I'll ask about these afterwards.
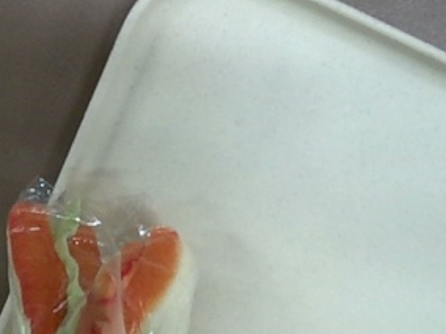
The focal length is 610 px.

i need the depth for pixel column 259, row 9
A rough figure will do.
Approximately 203 millimeters.
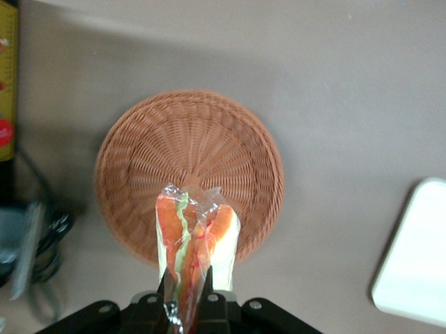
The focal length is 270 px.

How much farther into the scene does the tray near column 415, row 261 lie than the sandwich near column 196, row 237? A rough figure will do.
Approximately 347 millimeters.
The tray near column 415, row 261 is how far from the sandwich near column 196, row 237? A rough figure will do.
Approximately 525 millimeters.
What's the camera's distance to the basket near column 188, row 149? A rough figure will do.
Approximately 436 millimeters.
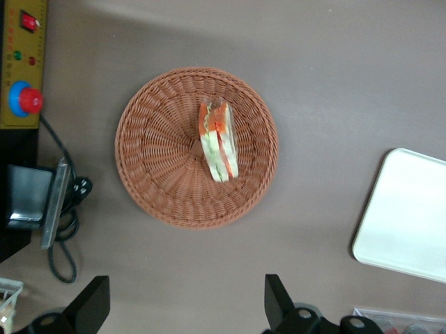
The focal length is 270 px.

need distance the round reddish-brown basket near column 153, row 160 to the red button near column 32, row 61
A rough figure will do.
Approximately 249 millimeters.
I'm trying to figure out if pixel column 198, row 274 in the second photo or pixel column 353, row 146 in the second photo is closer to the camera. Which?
Pixel column 198, row 274 in the second photo.
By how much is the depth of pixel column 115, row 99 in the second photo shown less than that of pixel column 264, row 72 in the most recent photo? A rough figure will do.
86 millimeters.
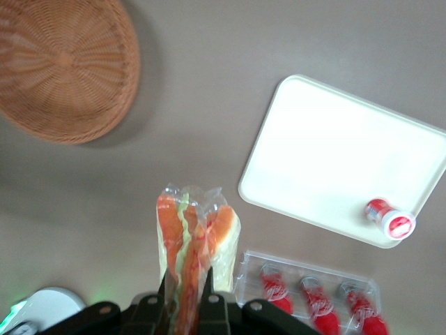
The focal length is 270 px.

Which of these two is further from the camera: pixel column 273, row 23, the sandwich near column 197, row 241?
Pixel column 273, row 23.
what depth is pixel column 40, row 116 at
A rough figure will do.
Approximately 507 millimeters.
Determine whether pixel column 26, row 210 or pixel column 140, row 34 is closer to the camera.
Pixel column 140, row 34.
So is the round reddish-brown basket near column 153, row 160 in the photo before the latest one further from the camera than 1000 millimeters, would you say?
No.
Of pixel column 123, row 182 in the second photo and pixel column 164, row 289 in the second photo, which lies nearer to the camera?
Pixel column 164, row 289 in the second photo.
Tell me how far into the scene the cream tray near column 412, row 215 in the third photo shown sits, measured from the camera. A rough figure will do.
Approximately 597 millimeters.
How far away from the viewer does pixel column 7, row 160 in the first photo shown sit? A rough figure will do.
Approximately 211 millimeters.
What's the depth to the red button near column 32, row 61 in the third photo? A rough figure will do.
Approximately 438 millimeters.
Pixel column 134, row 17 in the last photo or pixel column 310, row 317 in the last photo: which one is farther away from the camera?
Pixel column 310, row 317 in the last photo.
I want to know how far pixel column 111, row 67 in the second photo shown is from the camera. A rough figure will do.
Approximately 428 millimeters.
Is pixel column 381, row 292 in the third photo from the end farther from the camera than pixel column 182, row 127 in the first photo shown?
Yes.
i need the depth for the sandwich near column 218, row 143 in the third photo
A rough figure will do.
Approximately 421 millimeters.
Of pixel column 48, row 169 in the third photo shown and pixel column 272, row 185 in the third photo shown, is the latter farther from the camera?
Yes.
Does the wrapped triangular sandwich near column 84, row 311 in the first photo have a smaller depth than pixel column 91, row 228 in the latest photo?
Yes.
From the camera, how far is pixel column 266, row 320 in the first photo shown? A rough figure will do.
Approximately 228 millimeters.
